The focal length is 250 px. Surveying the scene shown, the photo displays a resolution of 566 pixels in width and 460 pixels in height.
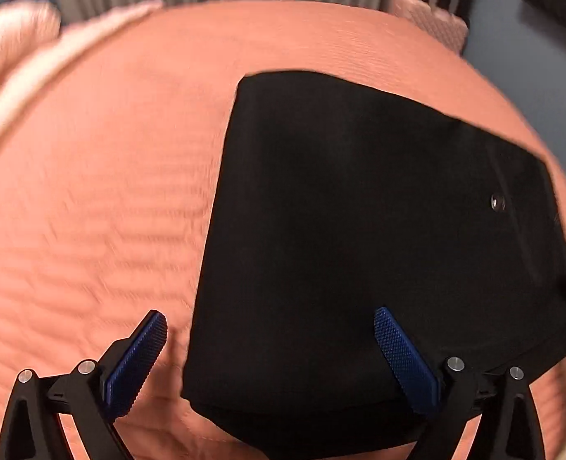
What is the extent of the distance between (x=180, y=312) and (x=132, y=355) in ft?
0.28

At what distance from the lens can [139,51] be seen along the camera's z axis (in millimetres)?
404

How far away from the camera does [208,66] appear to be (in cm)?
34.3

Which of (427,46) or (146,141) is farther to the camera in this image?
(427,46)

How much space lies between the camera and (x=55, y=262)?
0.17 m

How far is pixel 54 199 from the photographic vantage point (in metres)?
0.20

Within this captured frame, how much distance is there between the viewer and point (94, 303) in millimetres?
156

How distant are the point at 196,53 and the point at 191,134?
26.8cm

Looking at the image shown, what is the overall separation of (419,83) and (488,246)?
369mm

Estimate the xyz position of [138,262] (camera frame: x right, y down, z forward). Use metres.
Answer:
(-0.113, 0.025, 0.178)

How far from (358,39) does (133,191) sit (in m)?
0.62

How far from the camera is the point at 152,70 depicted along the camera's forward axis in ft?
1.13

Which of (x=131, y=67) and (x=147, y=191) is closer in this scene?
(x=147, y=191)

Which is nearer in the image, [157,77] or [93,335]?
[93,335]

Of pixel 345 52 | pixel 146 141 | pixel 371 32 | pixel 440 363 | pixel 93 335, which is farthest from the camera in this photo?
pixel 371 32

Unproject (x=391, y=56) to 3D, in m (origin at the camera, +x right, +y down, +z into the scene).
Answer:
(0.251, -0.395, 0.451)

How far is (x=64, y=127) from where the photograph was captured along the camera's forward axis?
0.27m

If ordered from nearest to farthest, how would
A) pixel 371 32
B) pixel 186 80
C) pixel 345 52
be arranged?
pixel 186 80, pixel 345 52, pixel 371 32

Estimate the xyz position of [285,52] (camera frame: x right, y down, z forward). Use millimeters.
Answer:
(9, -321, 386)

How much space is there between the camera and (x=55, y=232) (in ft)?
0.60

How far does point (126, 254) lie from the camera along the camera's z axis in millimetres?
180

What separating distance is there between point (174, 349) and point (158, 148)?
0.659 feet

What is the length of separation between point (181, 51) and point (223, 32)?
139 millimetres
